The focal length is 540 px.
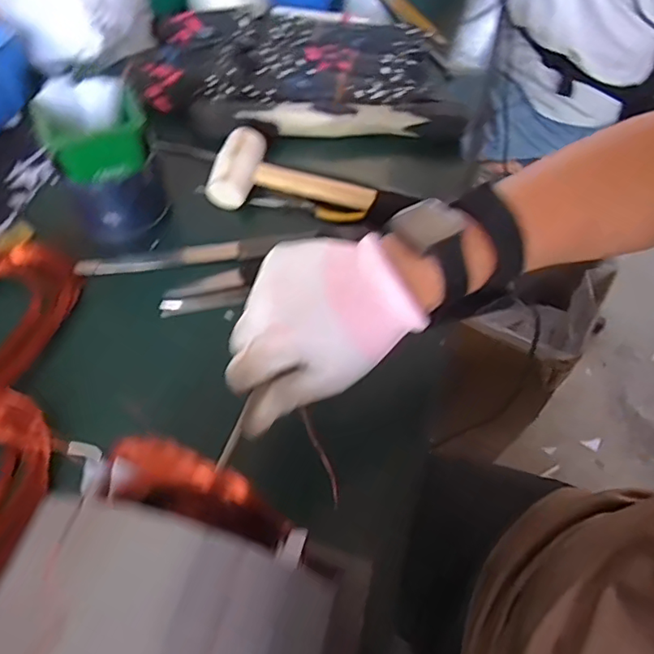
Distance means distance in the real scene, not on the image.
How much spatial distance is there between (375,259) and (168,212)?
34.6 centimetres

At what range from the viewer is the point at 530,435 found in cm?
129.4

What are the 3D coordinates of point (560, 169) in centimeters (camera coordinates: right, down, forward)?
(15.4, -10.3, 35.6)

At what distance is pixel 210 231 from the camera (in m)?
0.62

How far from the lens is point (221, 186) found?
0.57 m

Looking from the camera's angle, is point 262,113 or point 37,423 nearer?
point 37,423

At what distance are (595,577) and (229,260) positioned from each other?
1.341ft

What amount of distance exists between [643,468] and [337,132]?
3.606 ft

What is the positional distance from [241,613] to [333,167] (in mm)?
550

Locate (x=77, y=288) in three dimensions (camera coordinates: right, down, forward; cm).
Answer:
(-24.4, -3.8, 52.9)

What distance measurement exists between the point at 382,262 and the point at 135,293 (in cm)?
42.0

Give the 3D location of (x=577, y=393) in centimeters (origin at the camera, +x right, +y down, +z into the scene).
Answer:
(62.6, 16.7, 135.1)

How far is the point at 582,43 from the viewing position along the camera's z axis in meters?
0.94

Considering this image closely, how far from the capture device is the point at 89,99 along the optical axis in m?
0.50

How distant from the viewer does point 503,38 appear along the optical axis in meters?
1.03

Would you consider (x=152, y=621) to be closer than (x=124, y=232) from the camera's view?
Yes

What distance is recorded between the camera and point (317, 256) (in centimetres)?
33.8

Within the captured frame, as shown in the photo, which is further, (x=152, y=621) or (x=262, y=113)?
(x=262, y=113)

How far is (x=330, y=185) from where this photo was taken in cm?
58.3

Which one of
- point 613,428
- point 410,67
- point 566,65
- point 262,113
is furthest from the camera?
point 613,428

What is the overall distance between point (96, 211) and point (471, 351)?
61.5 cm

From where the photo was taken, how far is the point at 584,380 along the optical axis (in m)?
1.38

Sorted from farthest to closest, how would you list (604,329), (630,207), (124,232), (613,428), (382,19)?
(604,329) > (613,428) > (382,19) > (124,232) > (630,207)
